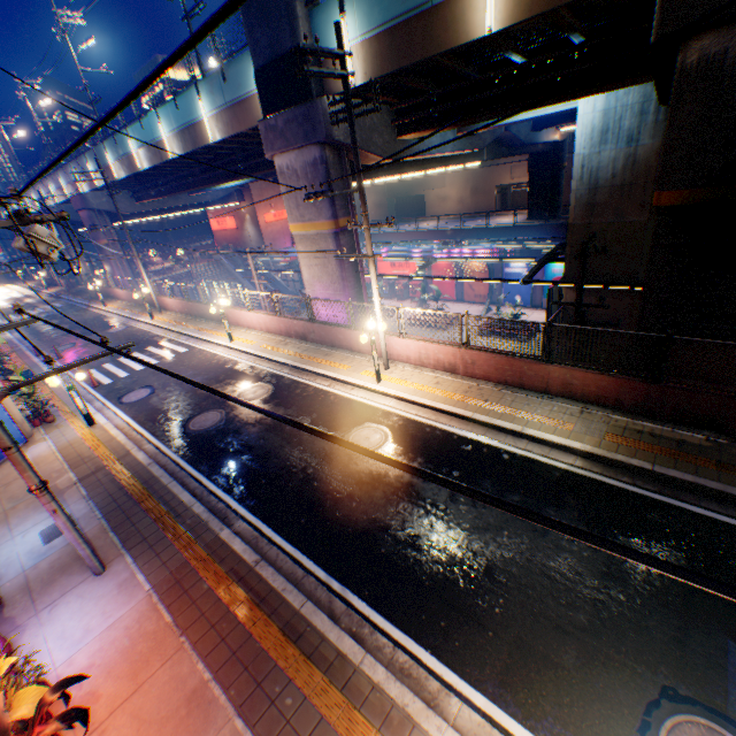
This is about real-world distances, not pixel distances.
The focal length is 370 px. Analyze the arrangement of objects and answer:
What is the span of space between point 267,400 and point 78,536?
6949mm

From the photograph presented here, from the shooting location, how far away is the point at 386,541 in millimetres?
7508

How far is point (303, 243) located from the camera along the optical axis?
17.2 metres

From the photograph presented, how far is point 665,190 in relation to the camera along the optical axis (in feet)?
27.8

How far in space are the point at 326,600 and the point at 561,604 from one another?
396 cm

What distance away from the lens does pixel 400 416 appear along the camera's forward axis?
11312mm

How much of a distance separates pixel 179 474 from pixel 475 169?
179 ft

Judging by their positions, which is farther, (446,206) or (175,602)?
(446,206)

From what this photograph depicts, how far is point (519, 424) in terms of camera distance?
980 cm

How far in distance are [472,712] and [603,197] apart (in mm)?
19693

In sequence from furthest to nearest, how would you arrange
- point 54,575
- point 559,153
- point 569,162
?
point 569,162
point 559,153
point 54,575

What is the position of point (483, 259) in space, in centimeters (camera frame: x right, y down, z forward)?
(734, -690, 2336)

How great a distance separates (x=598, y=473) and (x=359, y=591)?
5803mm

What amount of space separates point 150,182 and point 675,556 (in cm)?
4015

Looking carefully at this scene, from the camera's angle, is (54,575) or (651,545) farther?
(54,575)

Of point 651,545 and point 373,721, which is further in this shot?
point 651,545

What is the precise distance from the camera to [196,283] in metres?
46.4

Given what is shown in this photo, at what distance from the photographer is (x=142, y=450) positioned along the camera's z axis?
11445 mm

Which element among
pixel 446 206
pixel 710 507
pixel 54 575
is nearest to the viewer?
pixel 710 507

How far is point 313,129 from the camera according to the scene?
1388 cm

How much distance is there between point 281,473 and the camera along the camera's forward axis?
9.83m

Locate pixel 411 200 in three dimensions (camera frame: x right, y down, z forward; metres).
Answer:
(7.19, -27.88, 61.31)

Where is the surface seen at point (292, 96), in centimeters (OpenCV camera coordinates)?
(-285, -1029, 1392)
